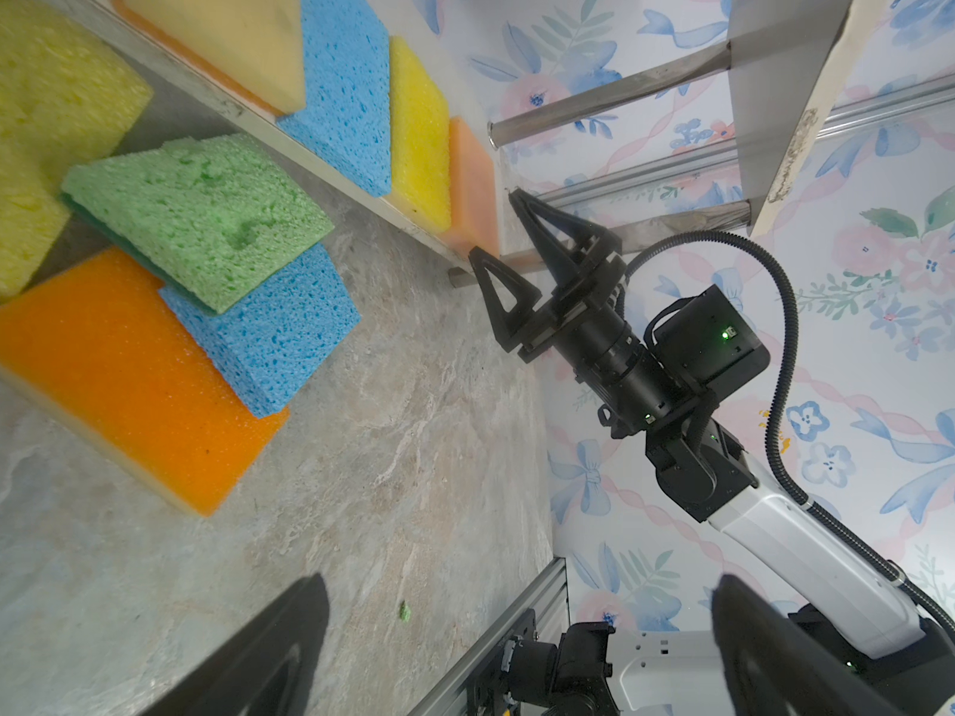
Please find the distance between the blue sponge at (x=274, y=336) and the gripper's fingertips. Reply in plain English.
Distance from the fingertips to the blue sponge at (x=274, y=336): 8.4 in.

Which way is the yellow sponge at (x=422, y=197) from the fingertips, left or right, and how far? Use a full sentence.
The side offset from the fingertips to the yellow sponge at (x=422, y=197) works out to 2.7 in to the left.

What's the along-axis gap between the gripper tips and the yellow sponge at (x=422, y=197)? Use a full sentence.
Only counting the approach direction, the yellow sponge at (x=422, y=197) is forward of the fingertip plane by 10.4 in.

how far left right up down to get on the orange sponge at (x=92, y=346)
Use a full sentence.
Before approaching the orange sponge at (x=92, y=346), the arm must first move 7.1 in to the left and 0.7 in up.

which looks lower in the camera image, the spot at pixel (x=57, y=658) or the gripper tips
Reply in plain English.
The spot at pixel (x=57, y=658) is lower in the camera image.

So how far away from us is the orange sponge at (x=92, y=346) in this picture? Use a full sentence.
In this image, the depth of the orange sponge at (x=92, y=346) is roughly 6.7 in.

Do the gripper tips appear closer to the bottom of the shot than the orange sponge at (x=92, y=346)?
Yes.

